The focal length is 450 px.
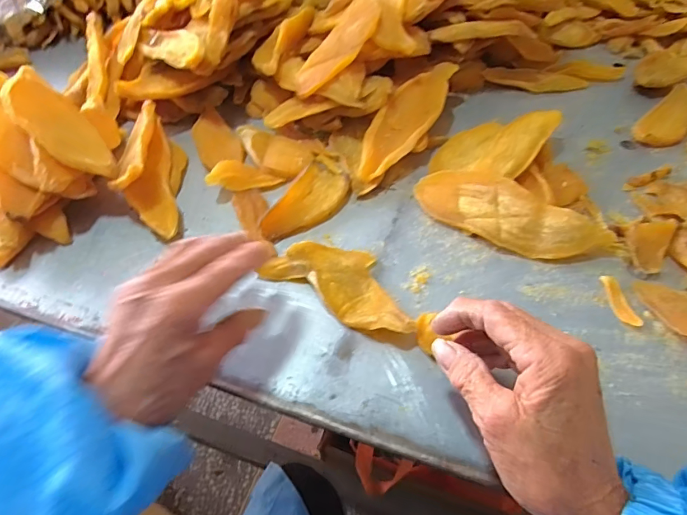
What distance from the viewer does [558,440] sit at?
0.679 ft

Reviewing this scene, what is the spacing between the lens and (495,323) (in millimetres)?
238

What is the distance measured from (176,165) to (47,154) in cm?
11.0

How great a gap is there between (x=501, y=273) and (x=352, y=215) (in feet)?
0.447

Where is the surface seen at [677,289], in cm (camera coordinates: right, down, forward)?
(25.8, 2.4, 34.6)

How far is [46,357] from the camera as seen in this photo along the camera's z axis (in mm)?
221

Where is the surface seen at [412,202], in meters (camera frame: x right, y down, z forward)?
(0.063, -0.051, 0.411)

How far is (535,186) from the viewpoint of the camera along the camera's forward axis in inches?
15.70

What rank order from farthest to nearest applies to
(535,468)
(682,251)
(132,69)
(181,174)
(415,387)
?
(132,69), (181,174), (682,251), (415,387), (535,468)

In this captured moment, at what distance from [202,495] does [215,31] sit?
2.877ft

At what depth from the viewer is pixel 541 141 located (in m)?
0.416

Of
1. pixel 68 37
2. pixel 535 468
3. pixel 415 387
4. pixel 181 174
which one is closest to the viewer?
pixel 535 468

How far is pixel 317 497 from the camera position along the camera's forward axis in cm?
56.6

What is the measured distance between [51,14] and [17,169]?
0.373m

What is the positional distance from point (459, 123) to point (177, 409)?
39.7cm

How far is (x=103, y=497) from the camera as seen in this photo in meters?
0.204

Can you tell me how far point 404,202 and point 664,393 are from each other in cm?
23.9

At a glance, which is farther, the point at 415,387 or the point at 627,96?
the point at 627,96

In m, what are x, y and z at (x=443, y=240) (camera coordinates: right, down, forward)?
(0.085, -0.014, 0.382)

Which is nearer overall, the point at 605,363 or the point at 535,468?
the point at 535,468

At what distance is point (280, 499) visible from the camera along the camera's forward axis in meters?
0.510

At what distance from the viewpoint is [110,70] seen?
492 mm
